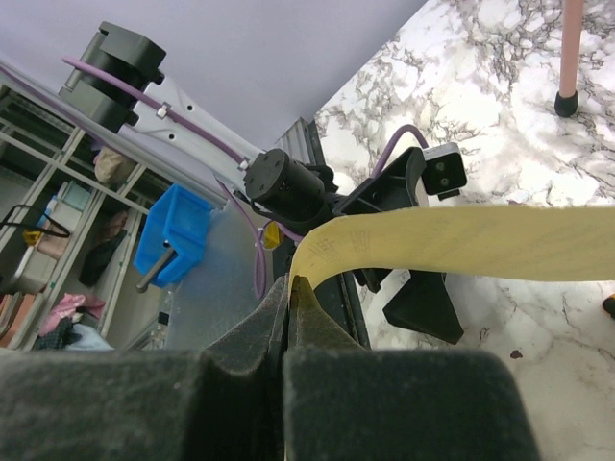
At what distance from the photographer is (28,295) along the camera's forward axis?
2189 millimetres

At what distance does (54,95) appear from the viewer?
773mm

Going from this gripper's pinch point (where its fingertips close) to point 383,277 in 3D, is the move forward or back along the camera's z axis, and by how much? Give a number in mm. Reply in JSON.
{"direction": "forward", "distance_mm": 225}

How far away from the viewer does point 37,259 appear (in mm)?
2348

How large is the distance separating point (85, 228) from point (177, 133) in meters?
2.719

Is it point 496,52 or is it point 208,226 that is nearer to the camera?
point 496,52

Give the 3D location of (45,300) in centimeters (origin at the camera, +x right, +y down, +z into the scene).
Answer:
(-159.1, 40.2, 223.6)

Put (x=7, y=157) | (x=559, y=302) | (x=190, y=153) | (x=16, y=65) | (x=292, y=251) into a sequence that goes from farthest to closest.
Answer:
1. (x=7, y=157)
2. (x=16, y=65)
3. (x=292, y=251)
4. (x=190, y=153)
5. (x=559, y=302)

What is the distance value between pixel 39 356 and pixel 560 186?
41.8 cm

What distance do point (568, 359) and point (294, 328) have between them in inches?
11.54

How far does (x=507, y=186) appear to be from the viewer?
0.398 m

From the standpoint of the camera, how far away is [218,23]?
0.727 metres

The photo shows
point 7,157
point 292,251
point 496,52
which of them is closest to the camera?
point 496,52

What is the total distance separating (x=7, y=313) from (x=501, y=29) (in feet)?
8.408

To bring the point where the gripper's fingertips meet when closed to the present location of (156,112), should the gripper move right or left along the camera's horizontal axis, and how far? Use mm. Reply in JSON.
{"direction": "left", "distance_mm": 141}

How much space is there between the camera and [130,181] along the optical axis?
2792 mm

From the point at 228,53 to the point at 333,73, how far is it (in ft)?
0.743

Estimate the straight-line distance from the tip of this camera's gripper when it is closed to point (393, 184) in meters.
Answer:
0.191

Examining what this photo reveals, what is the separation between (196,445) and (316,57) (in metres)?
0.852

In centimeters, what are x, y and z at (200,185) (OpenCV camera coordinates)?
(-27.9, -12.0, 95.5)

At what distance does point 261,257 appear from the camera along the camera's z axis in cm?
69.9

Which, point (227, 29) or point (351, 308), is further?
point (227, 29)

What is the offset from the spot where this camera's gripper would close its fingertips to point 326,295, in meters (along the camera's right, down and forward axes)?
(0.028, 0.067, 0.380)

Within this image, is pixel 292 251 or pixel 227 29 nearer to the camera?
pixel 292 251

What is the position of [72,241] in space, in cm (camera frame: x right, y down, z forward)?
(-162.9, 5.6, 255.5)

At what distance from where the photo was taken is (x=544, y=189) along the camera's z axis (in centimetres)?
36.6

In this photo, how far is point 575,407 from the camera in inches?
10.69
